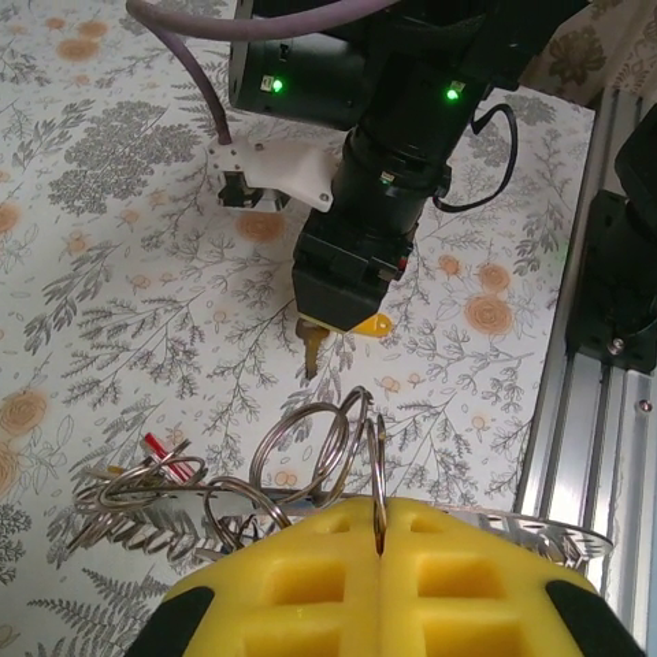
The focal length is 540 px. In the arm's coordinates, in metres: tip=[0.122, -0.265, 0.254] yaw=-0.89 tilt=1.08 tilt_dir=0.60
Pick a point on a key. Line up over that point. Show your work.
Key: pixel (314, 334)
Where the gripper would land: (315, 649)
Error right in the image ≈ -0.012 m
Error up in the image ≈ 0.199 m
Image right, in the arm's axes = (cos(yaw), sin(yaw)) = (cos(-0.89), sin(-0.89)) = (0.629, -0.777)
Image up, in the arm's axes = (-sin(yaw), cos(yaw)) = (0.777, 0.629)
Move = error right * image right + error up * image up = -0.012 * (0.629, -0.777) + 0.199 * (0.777, 0.629) = (0.147, 0.134) m
Goal = tip + move = (0.122, -0.265) + (0.147, 0.134) = (0.269, -0.131) m
Length of the move = sqrt(0.147^2 + 0.134^2) = 0.199 m
Lined up before moving (within 0.02 m)? 0.199 >= 0.02, so no
